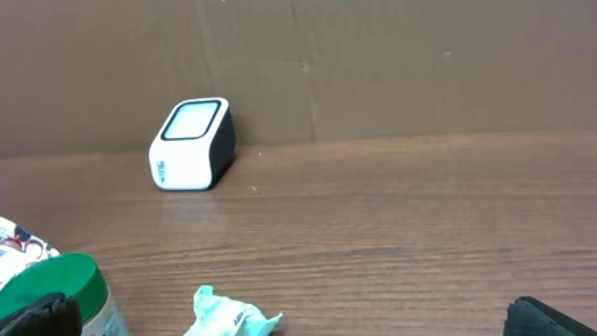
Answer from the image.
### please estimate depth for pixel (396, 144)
60 cm

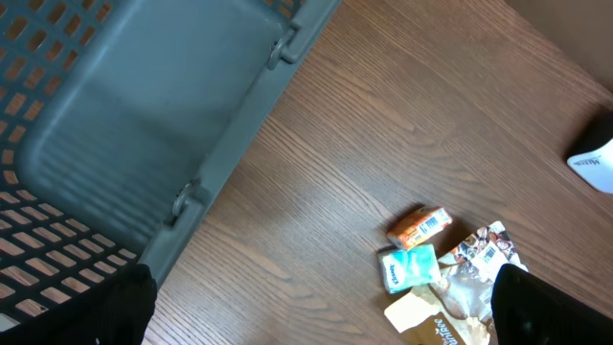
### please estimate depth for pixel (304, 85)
45 cm

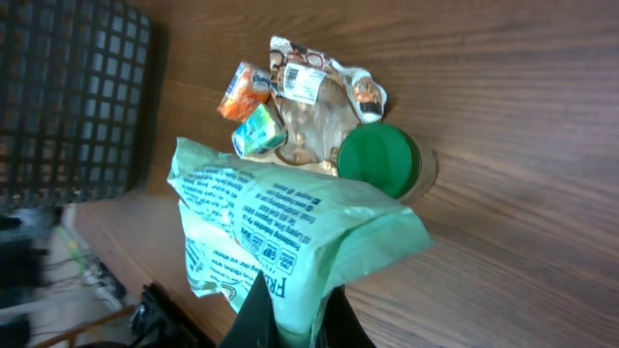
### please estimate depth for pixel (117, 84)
52 cm

